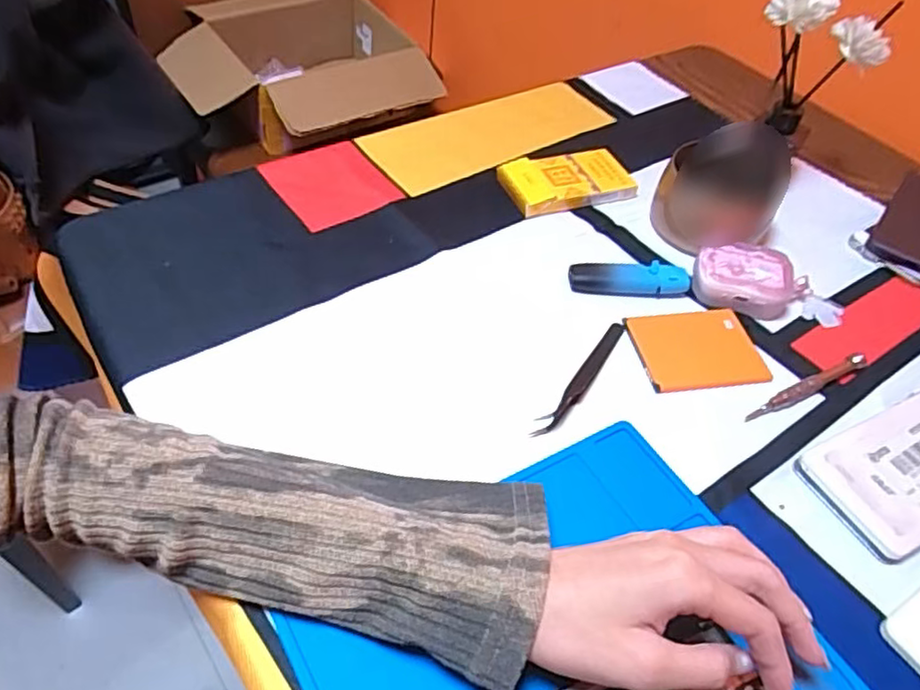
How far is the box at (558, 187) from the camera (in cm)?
53.0
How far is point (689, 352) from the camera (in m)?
0.430
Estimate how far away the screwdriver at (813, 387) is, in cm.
41.7
